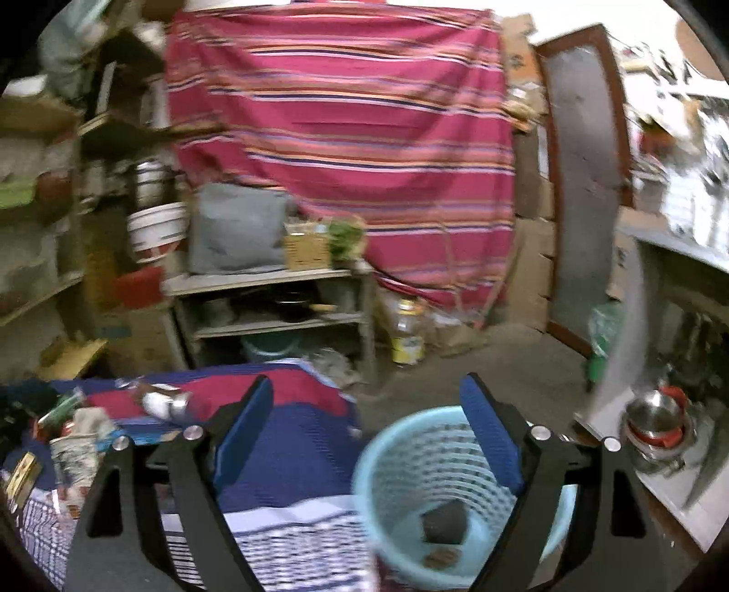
[INFO] distance from camera to the small box seen at x=306, y=249: 99.0 cm
[INFO] pixel of the yellow bottle: x=407, y=333
[INFO] pixel of the grey shelf: x=268, y=278
[INFO] range to the grey cushion: 94.5 cm
[INFO] measured depth of the point at x=338, y=68: 101.2 cm
